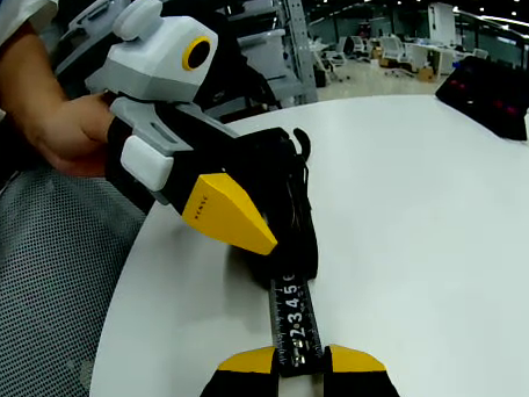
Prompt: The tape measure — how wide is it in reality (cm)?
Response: 2.3 centimeters

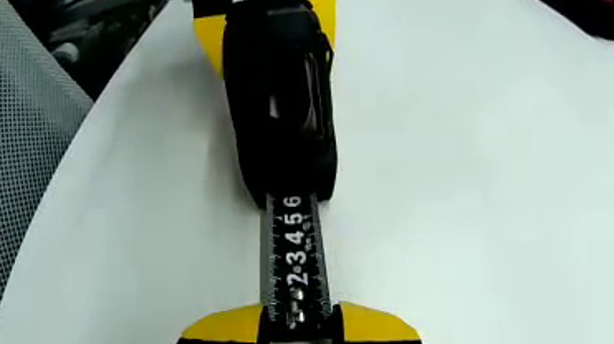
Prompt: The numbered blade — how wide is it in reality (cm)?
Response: 2.2 centimeters

